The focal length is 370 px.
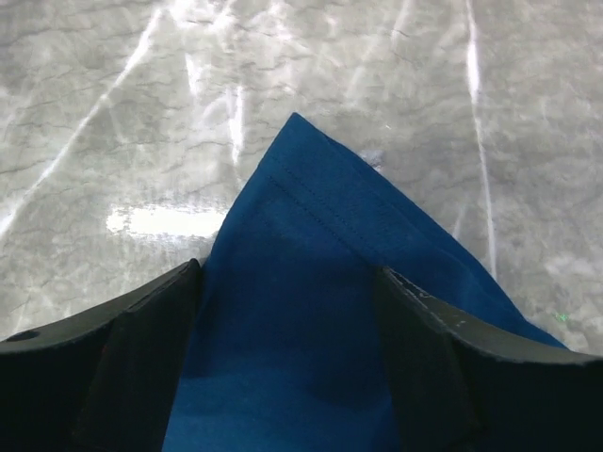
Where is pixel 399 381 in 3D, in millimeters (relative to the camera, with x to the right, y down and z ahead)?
(30, 47, 112)

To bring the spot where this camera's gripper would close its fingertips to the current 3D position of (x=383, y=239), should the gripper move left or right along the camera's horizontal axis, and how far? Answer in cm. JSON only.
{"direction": "right", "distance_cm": 4.0}

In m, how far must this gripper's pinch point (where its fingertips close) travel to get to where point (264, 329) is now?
0.027

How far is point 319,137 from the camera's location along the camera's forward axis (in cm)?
15.2

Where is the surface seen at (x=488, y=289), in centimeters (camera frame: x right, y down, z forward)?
(7.8, 2.5, 15.2)

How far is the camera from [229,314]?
0.507 ft

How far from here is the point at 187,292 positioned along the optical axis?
5.34 inches

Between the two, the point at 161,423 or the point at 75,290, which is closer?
the point at 161,423

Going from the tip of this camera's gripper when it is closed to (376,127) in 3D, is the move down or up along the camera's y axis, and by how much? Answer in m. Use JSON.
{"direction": "up", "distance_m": 0.059}

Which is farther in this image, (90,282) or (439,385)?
(90,282)

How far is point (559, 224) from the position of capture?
153 mm

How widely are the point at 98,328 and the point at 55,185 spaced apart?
0.104 metres

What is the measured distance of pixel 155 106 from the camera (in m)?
0.153

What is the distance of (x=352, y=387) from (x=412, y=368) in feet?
0.205

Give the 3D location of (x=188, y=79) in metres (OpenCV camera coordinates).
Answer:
(-0.046, -0.062, 0.152)

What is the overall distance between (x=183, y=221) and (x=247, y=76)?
6.6 cm

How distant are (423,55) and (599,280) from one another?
0.120 m

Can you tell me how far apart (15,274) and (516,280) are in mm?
213

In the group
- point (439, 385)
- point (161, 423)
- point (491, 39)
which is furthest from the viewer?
point (491, 39)

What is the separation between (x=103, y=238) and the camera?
0.510 ft

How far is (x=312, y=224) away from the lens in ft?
0.498

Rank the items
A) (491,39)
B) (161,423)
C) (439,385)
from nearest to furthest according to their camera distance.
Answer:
(439,385) < (161,423) < (491,39)

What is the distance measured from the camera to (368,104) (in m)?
0.152

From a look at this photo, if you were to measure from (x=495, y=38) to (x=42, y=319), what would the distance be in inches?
8.85

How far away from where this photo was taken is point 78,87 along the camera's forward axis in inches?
6.03

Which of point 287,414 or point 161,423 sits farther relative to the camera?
point 287,414

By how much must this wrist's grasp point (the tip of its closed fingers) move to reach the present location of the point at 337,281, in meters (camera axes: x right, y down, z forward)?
(0.021, 0.004, 0.004)
